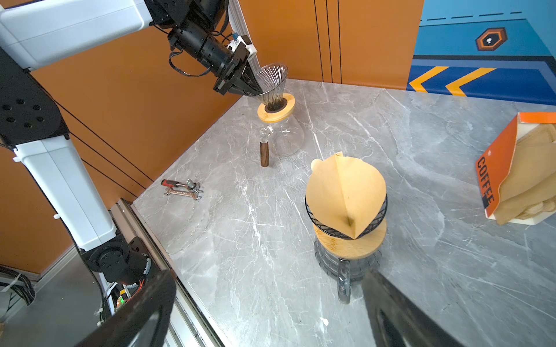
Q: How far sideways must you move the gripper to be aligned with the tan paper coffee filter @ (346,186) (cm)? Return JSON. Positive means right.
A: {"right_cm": 10.5}
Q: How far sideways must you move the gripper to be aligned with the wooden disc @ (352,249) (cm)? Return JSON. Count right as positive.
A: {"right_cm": 10.9}
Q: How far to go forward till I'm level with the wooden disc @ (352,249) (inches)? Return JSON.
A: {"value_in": 4.8}
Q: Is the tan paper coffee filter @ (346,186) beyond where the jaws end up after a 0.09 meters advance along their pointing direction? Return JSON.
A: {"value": true}
